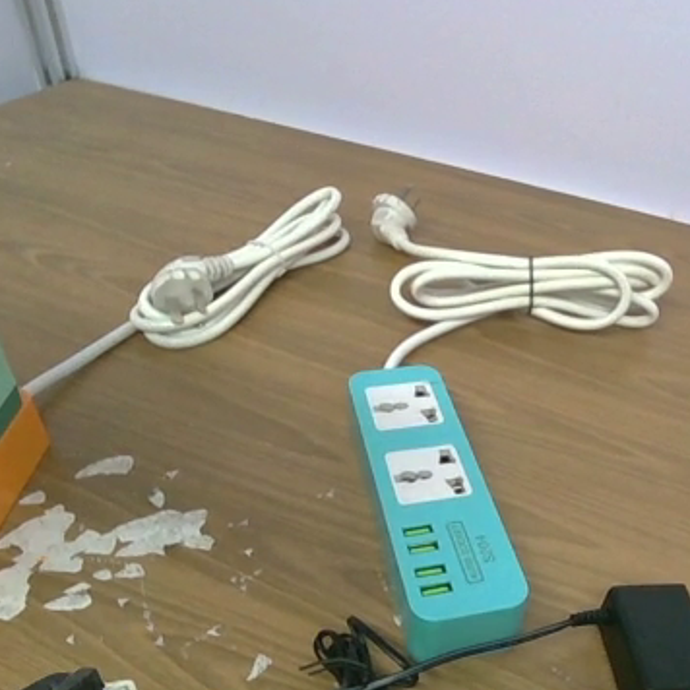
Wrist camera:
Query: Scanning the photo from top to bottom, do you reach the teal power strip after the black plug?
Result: no
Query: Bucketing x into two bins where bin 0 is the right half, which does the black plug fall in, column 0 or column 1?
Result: column 0
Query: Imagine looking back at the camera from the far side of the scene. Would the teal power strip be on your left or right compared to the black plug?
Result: right
